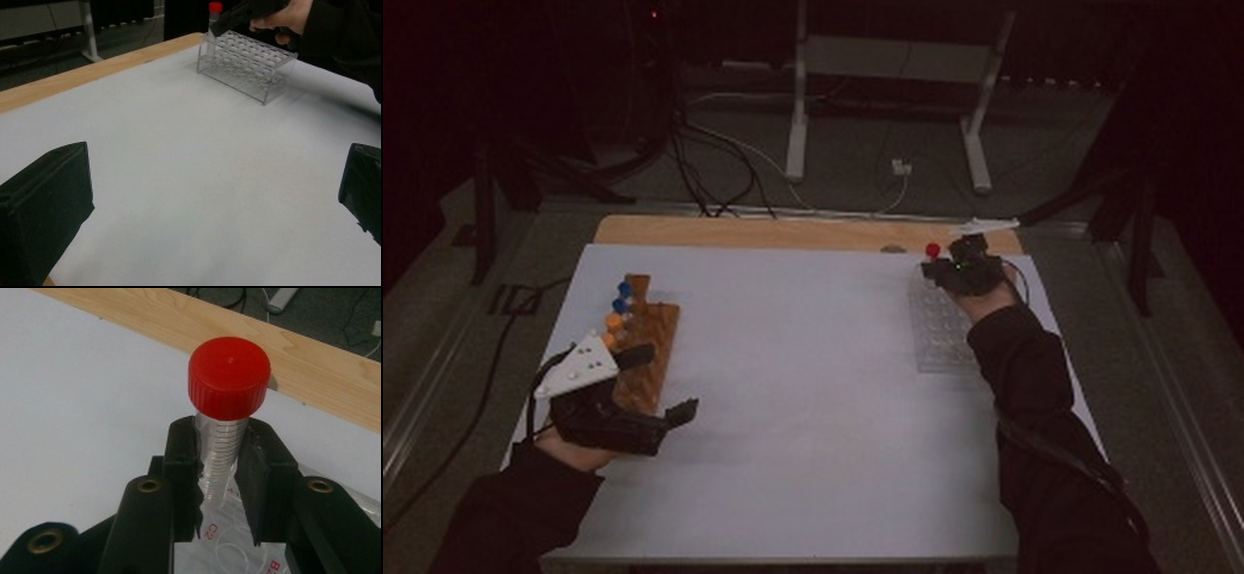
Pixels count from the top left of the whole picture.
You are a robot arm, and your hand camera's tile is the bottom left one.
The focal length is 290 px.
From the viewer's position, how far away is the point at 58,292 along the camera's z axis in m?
0.327

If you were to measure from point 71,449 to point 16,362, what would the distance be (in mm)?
108

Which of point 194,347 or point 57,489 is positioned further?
point 194,347

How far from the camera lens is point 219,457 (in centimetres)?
9.2

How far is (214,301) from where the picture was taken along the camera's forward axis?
128.6 cm

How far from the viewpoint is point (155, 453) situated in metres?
0.197

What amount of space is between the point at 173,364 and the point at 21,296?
0.188 meters

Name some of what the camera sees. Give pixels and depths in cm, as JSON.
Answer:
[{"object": "red-capped graduated tube", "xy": [228, 400], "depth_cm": 6.3}]

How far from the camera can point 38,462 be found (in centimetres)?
19.5

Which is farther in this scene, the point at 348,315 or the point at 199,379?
the point at 348,315

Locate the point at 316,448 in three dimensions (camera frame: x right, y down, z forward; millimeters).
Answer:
(88, 12, 199)

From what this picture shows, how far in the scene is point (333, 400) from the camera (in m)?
0.243

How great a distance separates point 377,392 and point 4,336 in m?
0.339

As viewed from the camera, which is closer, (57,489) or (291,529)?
(291,529)

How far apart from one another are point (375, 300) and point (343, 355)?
1307 mm

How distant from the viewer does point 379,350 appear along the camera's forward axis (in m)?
1.096

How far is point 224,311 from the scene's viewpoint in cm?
30.6

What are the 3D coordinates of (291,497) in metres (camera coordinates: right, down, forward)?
(0.026, 0.017, 0.075)
